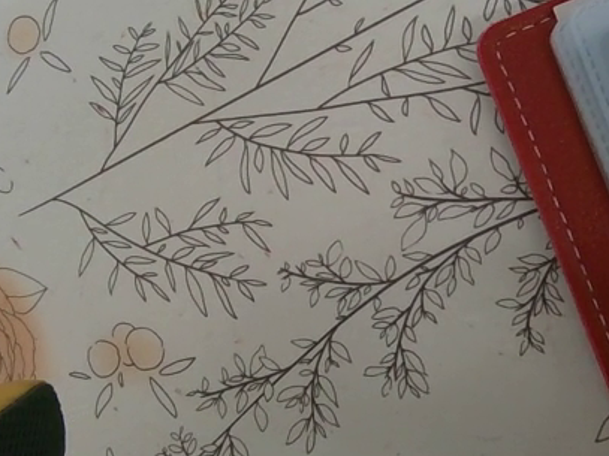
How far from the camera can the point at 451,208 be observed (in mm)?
107

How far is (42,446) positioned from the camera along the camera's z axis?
93 mm

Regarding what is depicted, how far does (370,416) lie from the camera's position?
4.47 inches

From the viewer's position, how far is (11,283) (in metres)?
0.140

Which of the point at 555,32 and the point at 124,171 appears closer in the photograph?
the point at 555,32

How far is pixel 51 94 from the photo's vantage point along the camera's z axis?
13.5 centimetres

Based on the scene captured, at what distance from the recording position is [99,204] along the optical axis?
0.431ft

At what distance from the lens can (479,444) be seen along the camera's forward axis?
10.7 centimetres

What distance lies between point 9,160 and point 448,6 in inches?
4.09

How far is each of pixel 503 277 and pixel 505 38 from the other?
43mm

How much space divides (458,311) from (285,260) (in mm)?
35

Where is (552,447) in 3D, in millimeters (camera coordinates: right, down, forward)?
(43, 38, 103)

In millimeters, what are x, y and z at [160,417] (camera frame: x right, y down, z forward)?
(-30, 40, 128)

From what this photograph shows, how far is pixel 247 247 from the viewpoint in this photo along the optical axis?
0.395 feet

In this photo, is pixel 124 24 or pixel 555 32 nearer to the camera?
pixel 555 32

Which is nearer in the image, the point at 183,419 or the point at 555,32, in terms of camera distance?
the point at 555,32

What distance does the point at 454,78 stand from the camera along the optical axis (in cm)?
10.6

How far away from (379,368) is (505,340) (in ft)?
0.078

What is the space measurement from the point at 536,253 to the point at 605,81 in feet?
0.103

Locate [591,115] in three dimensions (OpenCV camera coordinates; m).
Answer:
(0.048, -0.019, 0.094)

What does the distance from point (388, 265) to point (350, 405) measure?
0.092 feet
